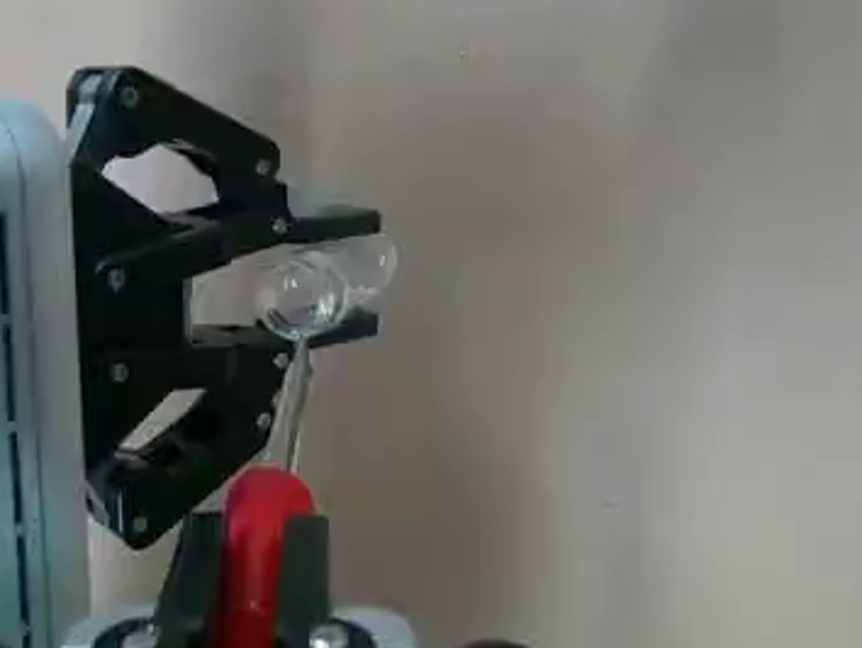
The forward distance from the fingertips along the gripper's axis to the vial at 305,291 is 14 centimeters.
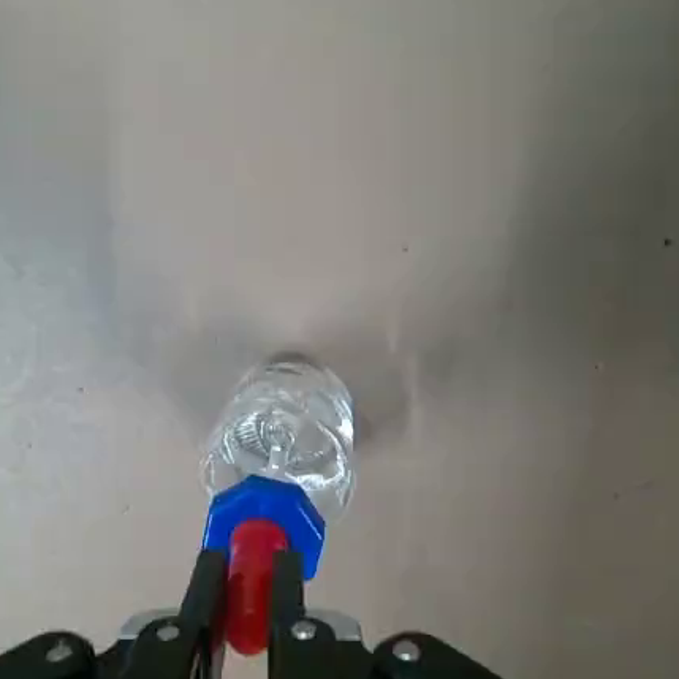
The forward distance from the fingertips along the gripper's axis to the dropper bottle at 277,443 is 6 centimeters.
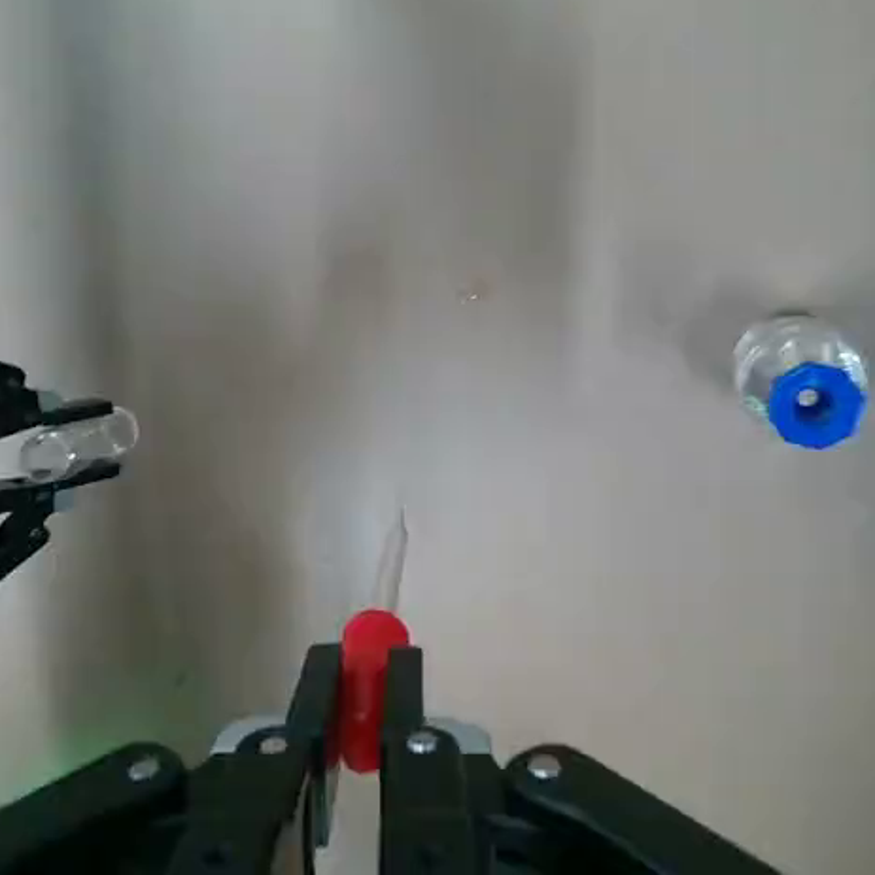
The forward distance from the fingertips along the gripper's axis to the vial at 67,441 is 22 centimeters.
